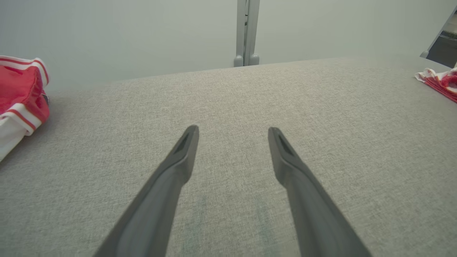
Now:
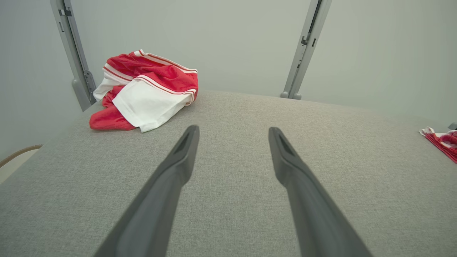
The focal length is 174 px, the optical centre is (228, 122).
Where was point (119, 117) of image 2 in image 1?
out of view
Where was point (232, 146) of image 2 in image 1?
[102, 218]
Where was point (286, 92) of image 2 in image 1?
[240, 57]
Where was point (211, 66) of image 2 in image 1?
[130, 44]
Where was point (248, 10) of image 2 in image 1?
out of view
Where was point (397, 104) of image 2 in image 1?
[365, 43]
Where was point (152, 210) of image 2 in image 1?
on the gripper
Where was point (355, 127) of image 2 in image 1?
[336, 94]
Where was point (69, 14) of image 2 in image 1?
out of view
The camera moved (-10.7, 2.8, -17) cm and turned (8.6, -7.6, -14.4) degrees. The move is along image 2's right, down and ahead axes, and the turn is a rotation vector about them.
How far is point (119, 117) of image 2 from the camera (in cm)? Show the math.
Match in image 1: out of view, so can't triangulate
Estimated depth ≈ 31.4 cm
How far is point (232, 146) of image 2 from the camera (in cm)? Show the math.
Match in image 1: (102, 218)
Lens distortion: small
With the camera's turn undone = (102, 218) rotated by (-8.6, 7.6, 14.4) degrees = (104, 211)
Shift in x = 104 - 232 = -128 px
Pixels from centre = 104 - 228 = -124 px
Depth = (focal length × move right - pixels from centre × move ahead) / shift = (174 × (-10.7) - (-124) × (-17)) / (-128) = (-1861.8 - 2108) / (-128) = -3969.8 / (-128) = 31.0 cm
